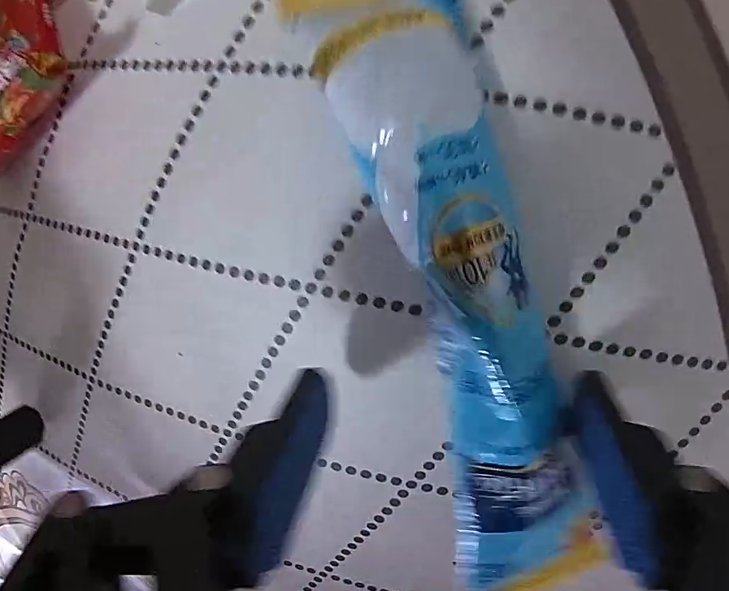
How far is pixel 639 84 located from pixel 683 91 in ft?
0.046

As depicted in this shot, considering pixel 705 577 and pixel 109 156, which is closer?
pixel 705 577

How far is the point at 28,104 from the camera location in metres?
0.151

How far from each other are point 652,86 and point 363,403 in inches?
5.32

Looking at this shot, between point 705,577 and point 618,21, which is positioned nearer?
point 705,577

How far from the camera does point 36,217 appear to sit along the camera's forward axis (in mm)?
196

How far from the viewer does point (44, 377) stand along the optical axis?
0.715 ft

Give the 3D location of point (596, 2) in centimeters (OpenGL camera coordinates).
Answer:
(6.6, 8.6, -11.7)

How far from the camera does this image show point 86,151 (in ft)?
0.585

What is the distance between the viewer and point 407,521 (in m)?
0.173

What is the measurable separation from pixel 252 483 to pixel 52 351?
0.191 metres

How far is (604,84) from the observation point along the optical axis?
0.404 ft

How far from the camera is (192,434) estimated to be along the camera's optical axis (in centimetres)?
19.3

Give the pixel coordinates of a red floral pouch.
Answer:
(2,41)

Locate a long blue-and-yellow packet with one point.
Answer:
(453,220)

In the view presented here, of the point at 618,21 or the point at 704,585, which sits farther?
the point at 618,21

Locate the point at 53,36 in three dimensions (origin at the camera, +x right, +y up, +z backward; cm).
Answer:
(-15.0, 11.2, -17.6)

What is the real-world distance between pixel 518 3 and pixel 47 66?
0.565ft

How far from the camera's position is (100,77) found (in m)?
0.171
